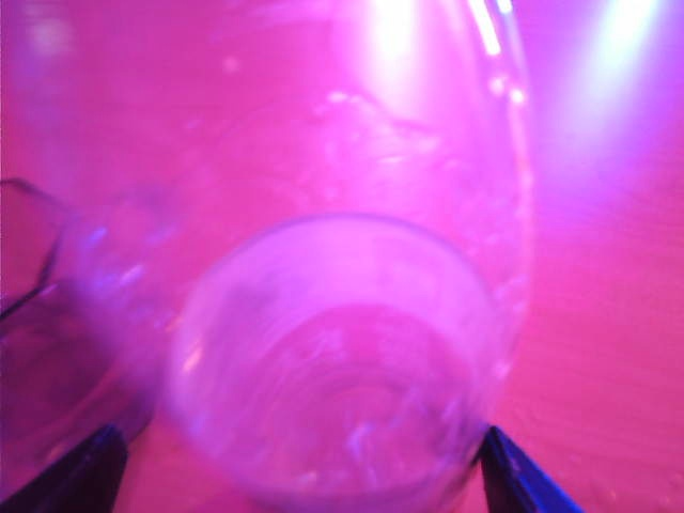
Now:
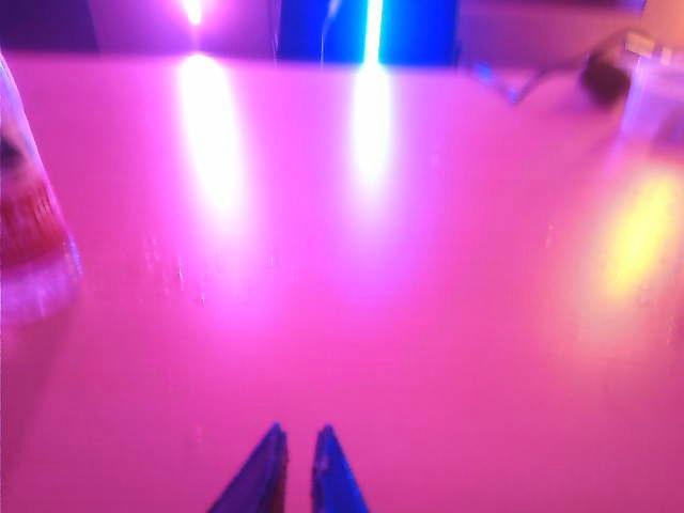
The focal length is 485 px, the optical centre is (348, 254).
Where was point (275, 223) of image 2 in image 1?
out of view
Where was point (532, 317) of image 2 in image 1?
out of view
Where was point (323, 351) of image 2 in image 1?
out of view
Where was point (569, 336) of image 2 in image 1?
out of view
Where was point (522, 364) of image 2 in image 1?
out of view
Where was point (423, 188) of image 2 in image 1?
out of view
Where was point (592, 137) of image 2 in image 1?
out of view
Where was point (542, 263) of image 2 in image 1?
out of view
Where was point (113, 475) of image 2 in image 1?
out of view
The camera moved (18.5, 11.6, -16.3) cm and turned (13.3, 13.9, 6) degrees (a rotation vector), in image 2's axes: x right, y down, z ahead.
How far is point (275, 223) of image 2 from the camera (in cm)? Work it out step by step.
Same point in image 1: out of view, so can't triangulate
Estimated depth ≈ 40.0 cm
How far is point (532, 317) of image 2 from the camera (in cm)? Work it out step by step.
Same point in image 1: out of view, so can't triangulate
Estimated depth ≈ 31.6 cm
